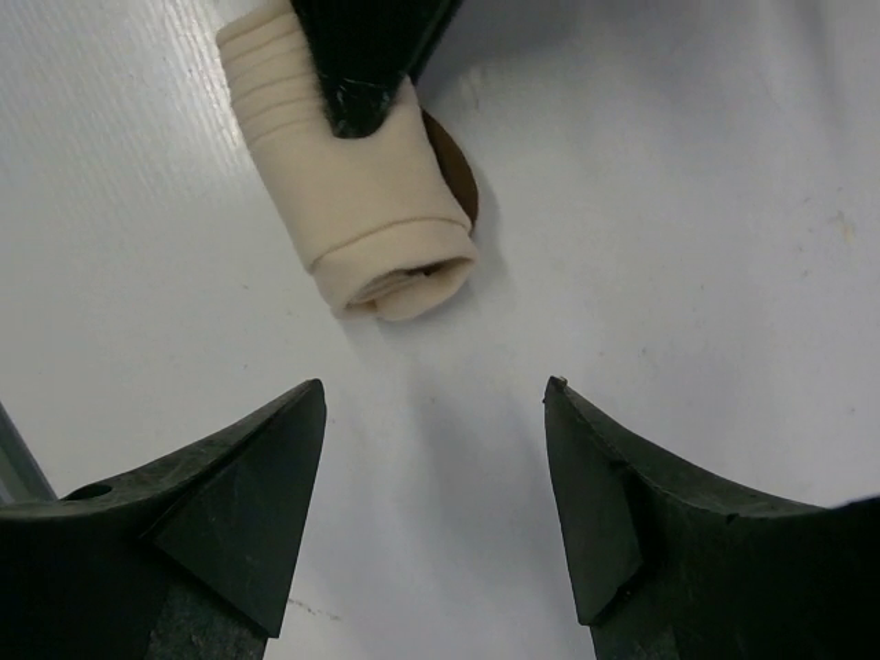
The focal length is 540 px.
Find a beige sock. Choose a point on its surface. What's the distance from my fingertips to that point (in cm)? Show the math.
Where the fingertips would meet: pixel (431, 394), depth ≈ 14.9 cm
Beige sock: pixel (374, 219), depth ≈ 16.2 cm
Ahead = object depth − fingertip depth = 16.2 − 14.9 = 1.3 cm
Right of the fingertips ≈ -1.8 cm
Down from the fingertips ≈ -5.1 cm
Straight-line distance = √(ahead² + right² + down²) = √(1.3² + (-1.8)² + (-5.1)²) = 5.6 cm
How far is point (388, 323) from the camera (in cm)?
21.3
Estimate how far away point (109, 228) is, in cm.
20.2
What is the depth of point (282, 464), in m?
0.115
